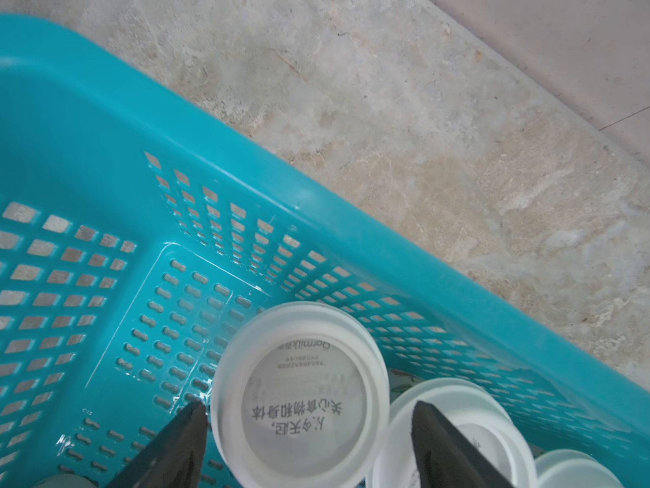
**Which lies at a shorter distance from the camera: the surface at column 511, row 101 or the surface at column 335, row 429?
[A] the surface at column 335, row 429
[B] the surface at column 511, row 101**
A

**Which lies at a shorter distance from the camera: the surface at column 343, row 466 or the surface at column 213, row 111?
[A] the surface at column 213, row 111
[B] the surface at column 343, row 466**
B

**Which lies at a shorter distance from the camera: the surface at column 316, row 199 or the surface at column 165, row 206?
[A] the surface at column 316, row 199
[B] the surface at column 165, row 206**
A

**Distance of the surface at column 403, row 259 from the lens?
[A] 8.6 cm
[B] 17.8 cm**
A

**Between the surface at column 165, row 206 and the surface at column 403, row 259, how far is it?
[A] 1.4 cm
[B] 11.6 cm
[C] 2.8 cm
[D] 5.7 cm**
B

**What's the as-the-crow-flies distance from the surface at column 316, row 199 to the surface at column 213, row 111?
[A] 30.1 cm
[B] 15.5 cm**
B

